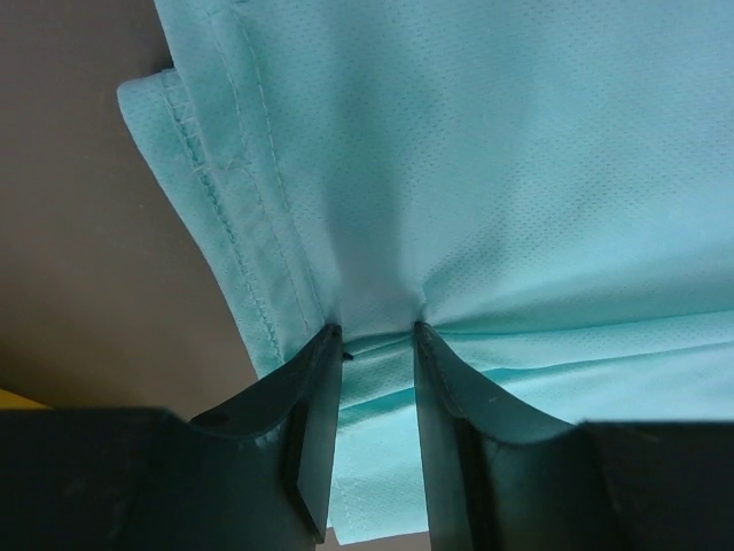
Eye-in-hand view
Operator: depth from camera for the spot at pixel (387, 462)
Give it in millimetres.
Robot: 187 millimetres
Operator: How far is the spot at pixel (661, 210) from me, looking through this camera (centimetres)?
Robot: 12.4 centimetres
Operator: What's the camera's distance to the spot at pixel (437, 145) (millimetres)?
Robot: 112 millimetres
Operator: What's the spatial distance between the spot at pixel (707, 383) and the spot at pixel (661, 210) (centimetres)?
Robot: 8.5 centimetres
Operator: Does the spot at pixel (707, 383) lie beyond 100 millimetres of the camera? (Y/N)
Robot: Y
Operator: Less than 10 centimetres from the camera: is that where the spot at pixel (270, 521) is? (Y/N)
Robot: Y
